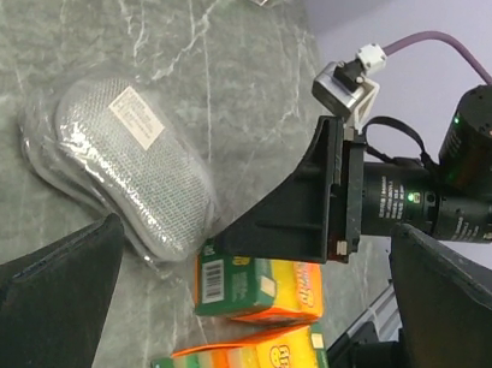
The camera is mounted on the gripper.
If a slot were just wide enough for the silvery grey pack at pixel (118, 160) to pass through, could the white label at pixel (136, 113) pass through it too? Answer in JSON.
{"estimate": "yes"}
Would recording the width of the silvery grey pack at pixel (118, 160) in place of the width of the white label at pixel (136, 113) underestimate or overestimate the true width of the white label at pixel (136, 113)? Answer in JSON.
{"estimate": "overestimate"}
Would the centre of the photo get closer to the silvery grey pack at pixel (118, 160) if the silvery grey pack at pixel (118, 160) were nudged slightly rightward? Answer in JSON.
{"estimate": "yes"}
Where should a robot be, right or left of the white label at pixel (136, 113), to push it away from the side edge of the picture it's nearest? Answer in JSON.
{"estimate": "left"}
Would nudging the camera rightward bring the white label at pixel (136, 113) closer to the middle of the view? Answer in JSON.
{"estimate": "no"}
